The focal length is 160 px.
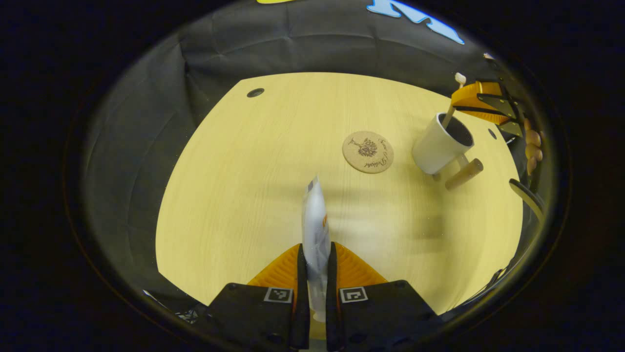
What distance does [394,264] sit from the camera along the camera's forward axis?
0.580ft

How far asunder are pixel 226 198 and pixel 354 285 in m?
0.253

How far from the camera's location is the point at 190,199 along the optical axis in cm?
24.7

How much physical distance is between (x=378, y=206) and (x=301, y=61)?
2.098 feet

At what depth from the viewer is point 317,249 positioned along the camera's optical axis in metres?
0.115

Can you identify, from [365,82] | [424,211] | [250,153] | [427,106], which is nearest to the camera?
[424,211]

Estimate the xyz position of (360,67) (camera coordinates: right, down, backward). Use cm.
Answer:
(17.9, -48.0, -42.6)

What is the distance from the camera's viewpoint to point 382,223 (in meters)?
0.210

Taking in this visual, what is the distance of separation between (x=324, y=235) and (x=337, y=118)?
281 mm

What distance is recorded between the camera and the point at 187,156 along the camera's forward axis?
302 millimetres

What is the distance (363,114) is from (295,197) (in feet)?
0.839

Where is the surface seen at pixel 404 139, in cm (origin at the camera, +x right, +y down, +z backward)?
(19.2, -9.2, -27.7)

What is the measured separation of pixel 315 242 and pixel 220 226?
19.5cm

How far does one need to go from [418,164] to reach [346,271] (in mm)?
253

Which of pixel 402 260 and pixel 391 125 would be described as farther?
pixel 391 125

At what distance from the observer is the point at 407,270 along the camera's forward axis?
0.551 feet

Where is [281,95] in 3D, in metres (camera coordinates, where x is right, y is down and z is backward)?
(-0.090, -0.266, -0.373)

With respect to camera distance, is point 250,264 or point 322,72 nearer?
point 250,264

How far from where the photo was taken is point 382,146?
268 mm

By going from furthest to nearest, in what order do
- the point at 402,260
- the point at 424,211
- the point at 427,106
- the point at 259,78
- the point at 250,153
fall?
the point at 259,78, the point at 427,106, the point at 250,153, the point at 424,211, the point at 402,260

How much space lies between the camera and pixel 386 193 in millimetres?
231

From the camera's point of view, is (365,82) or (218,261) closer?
(218,261)

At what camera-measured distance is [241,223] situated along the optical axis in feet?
0.732
